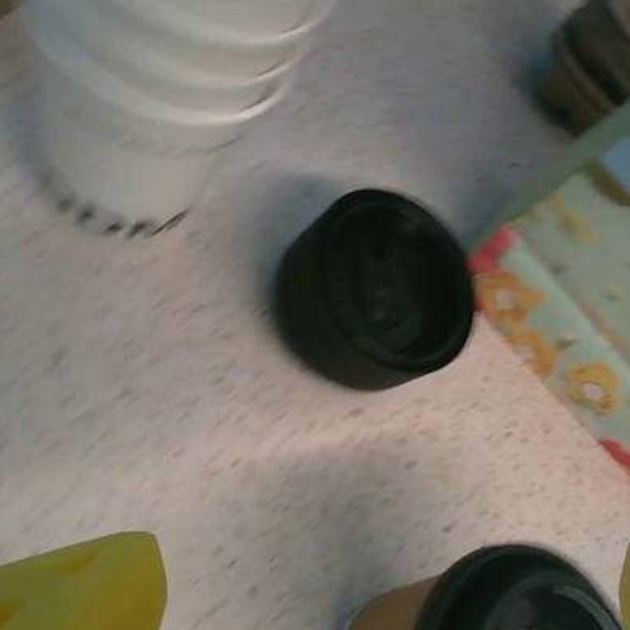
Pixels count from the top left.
Input: What width must the gripper clear to close on the black lid at pixel <373, 283>?
a. 13.5 cm b. 5.4 cm c. 8.6 cm
Output: c
